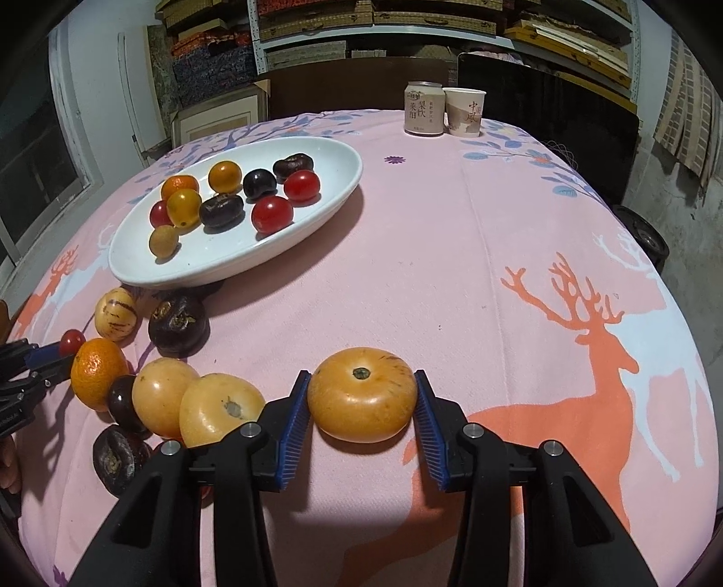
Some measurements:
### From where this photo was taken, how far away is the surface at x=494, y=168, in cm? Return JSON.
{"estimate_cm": 28.4}

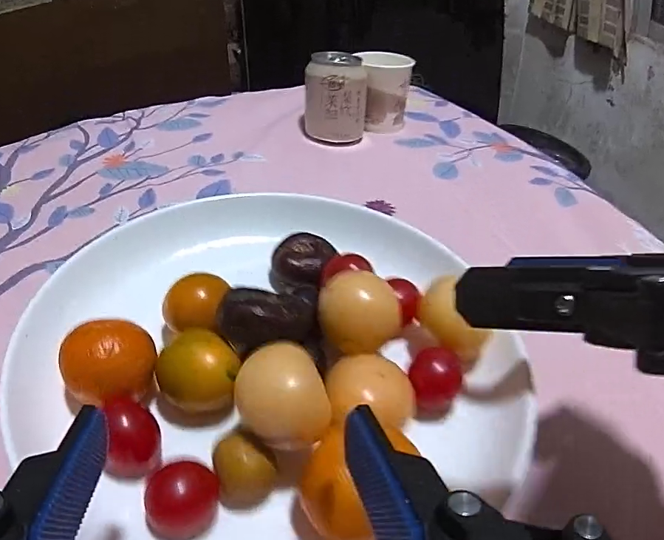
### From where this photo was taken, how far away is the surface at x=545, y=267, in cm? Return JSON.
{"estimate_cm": 12.8}

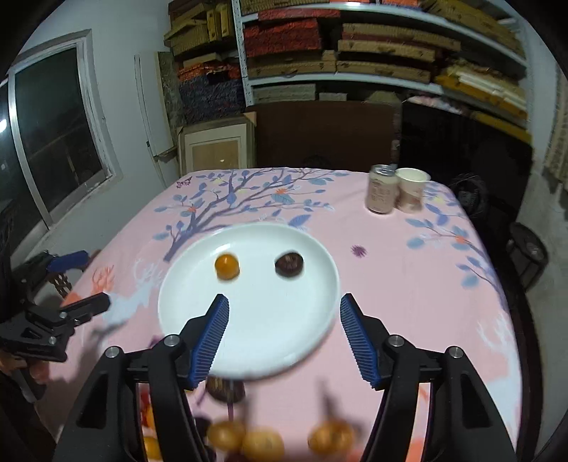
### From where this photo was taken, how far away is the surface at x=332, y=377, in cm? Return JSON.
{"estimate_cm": 21.1}

